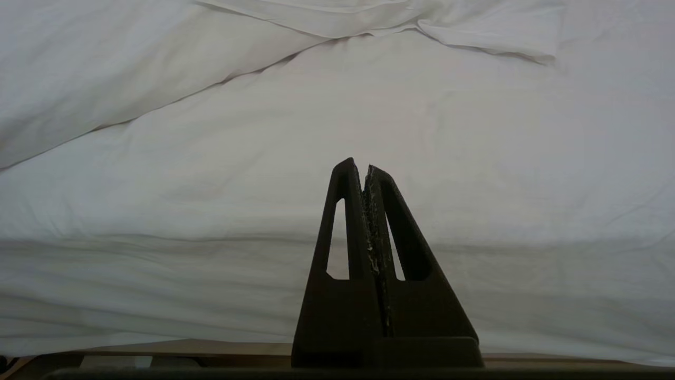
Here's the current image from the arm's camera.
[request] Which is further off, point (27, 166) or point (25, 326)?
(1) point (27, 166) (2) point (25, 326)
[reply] (2) point (25, 326)
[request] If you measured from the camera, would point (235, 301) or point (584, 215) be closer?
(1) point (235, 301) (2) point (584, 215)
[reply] (2) point (584, 215)
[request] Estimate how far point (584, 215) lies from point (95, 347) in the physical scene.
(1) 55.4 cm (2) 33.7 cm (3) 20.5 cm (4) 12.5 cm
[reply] (1) 55.4 cm
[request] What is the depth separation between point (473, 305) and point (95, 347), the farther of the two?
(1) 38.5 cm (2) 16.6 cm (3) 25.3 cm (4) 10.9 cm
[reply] (4) 10.9 cm
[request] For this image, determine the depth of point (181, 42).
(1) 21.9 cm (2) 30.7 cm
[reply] (2) 30.7 cm
